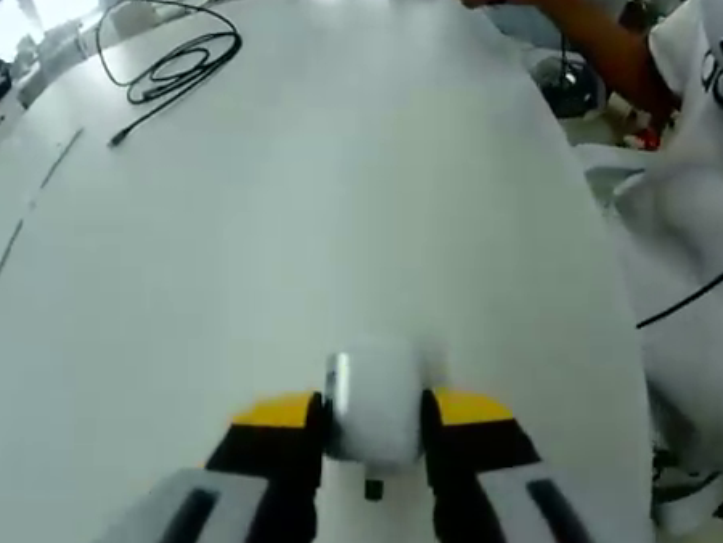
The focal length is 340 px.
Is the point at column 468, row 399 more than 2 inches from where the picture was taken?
yes
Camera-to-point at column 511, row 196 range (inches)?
The z-distance from the camera to the point at column 511, row 196 is 7.5 inches.
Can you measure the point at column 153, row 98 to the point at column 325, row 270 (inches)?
The 3D distance between the point at column 153, row 98 and the point at column 325, row 270 comes to 14.0 inches.
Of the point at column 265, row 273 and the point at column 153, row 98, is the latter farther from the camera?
yes
